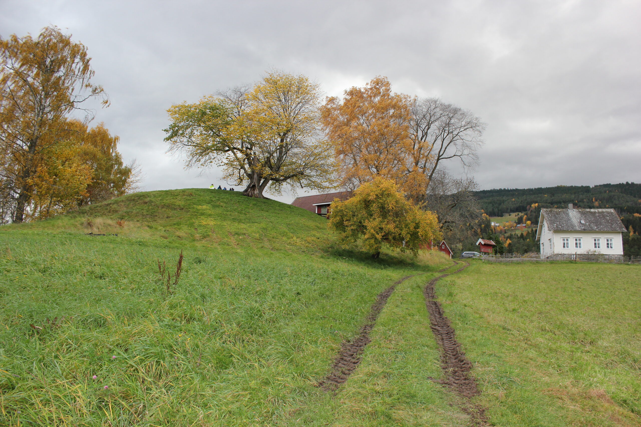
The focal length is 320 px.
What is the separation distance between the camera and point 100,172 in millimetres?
35188

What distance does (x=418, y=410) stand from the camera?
4379mm

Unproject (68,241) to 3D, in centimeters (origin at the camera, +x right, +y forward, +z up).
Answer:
(-1013, 1298, -112)

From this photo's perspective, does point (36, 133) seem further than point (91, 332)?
Yes

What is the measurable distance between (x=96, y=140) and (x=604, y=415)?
4457 centimetres

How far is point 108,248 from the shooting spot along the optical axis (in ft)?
38.3

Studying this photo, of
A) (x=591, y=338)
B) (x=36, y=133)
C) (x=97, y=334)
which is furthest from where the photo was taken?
(x=36, y=133)

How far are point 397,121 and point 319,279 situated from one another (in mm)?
22678

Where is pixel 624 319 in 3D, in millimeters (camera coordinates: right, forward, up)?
(9363, 9953, -3279)

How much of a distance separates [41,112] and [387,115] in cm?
2651

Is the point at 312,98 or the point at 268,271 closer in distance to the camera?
the point at 268,271

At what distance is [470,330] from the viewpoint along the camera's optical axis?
8.02m

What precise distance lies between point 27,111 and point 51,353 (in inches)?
955

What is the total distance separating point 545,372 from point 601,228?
145 feet

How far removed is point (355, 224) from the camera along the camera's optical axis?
21703 millimetres

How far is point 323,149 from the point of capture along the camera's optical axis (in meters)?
30.6

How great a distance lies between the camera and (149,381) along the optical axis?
455cm

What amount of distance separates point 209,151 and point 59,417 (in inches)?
1086

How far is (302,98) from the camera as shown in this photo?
102 feet

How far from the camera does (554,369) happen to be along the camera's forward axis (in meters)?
5.90

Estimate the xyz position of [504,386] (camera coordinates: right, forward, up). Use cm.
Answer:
(290, 509, -273)

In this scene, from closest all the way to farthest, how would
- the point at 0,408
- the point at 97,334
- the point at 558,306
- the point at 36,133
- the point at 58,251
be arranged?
1. the point at 0,408
2. the point at 97,334
3. the point at 58,251
4. the point at 558,306
5. the point at 36,133

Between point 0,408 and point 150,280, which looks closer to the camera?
point 0,408
